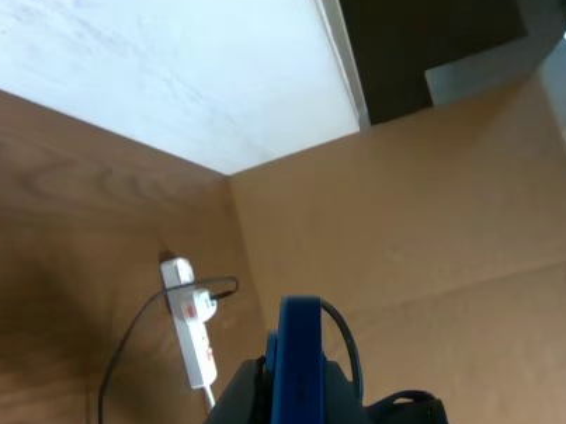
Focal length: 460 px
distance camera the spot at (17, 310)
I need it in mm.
447 mm
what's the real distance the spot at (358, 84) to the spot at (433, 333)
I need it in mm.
564 mm
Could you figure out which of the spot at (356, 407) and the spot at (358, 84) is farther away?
the spot at (358, 84)
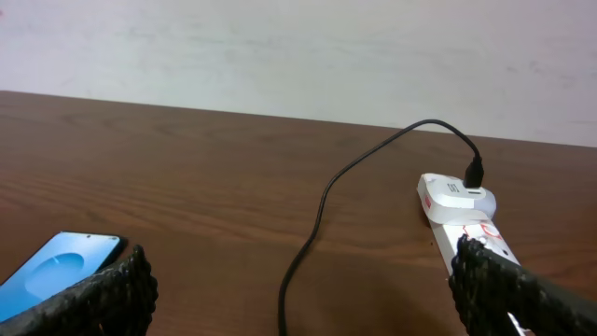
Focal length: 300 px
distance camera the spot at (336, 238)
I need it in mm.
342 mm
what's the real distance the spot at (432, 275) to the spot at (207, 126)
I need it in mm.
452 mm
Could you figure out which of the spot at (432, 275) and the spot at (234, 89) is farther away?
the spot at (234, 89)
